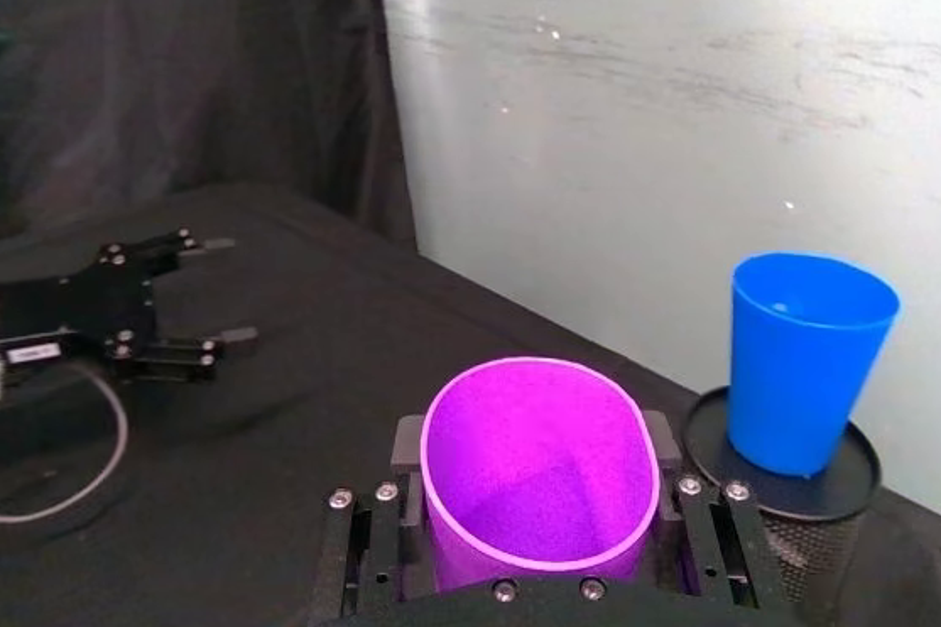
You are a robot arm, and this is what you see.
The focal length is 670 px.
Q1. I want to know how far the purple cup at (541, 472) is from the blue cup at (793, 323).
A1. Around 0.13 metres, point to point.

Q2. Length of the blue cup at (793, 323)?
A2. 0.10 metres, roughly.

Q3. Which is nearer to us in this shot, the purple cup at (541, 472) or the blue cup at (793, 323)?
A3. Closer: the purple cup

